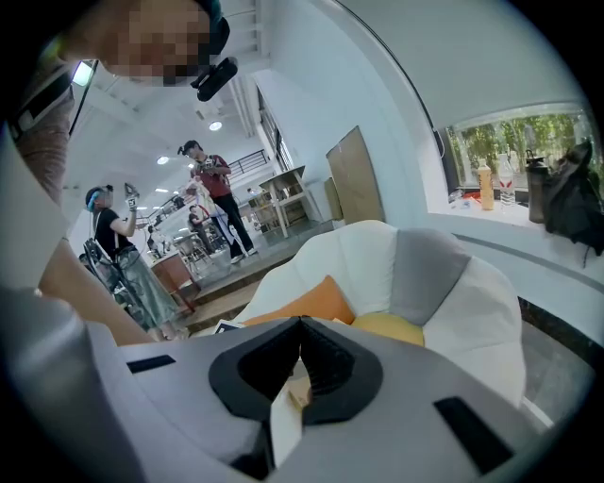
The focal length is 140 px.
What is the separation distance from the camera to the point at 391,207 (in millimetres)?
838

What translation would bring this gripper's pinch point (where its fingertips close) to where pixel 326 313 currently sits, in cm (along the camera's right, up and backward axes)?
(8.6, -16.7, -32.2)

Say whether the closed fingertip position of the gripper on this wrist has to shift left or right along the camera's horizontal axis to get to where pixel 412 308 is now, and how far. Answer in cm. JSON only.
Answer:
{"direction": "right", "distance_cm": 34.9}

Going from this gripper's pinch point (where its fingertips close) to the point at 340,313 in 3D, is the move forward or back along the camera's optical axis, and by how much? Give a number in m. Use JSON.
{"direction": "forward", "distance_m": 0.332}

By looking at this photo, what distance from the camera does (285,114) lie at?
1778 millimetres

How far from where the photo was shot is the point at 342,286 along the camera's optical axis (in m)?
0.52

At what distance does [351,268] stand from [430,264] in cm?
27.6

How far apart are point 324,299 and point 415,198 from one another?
708mm

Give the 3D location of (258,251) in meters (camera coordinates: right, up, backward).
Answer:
(-0.581, -0.081, -1.859)

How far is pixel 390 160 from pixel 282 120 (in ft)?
7.67

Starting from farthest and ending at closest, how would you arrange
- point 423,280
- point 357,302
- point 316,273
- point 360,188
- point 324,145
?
point 324,145, point 360,188, point 316,273, point 357,302, point 423,280

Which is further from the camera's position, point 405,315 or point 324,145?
point 324,145

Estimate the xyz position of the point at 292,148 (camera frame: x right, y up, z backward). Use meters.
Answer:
(-0.171, 1.779, -2.308)

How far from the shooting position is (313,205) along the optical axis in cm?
175.0

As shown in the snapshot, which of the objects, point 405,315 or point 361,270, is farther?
point 361,270

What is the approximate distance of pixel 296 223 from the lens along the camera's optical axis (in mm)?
2729

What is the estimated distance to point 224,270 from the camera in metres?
1.85

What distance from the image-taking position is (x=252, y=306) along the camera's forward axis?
0.56 metres

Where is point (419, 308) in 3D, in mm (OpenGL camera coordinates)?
(352, -190, -331)

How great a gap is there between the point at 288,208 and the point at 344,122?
2.02 meters

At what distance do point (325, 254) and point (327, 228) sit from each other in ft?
4.09

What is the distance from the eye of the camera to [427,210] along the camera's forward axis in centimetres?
57.5

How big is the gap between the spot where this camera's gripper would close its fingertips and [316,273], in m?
0.48

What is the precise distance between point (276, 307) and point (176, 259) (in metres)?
1.76

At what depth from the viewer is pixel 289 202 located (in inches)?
67.88

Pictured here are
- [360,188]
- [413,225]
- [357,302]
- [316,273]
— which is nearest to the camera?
[357,302]
